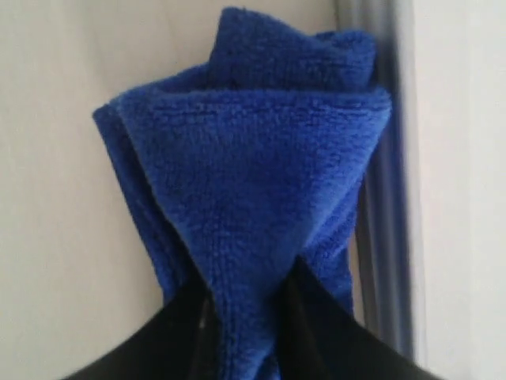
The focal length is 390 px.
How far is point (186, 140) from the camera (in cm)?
9.1
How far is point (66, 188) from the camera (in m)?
0.13
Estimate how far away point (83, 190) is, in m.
0.13
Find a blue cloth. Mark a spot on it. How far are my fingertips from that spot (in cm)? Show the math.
Where the fingertips would meet: pixel (250, 277), depth ≈ 12.0 cm
Blue cloth: pixel (254, 174), depth ≈ 9.2 cm
Ahead = object depth − fingertip depth = 9.2 − 12.0 = -2.8 cm
Right of the fingertips ≈ 0.1 cm
Down from the fingertips ≈ -3.2 cm
Straight-line distance = √(ahead² + right² + down²) = √((-2.8)² + 0.1² + (-3.2)²) = 4.3 cm
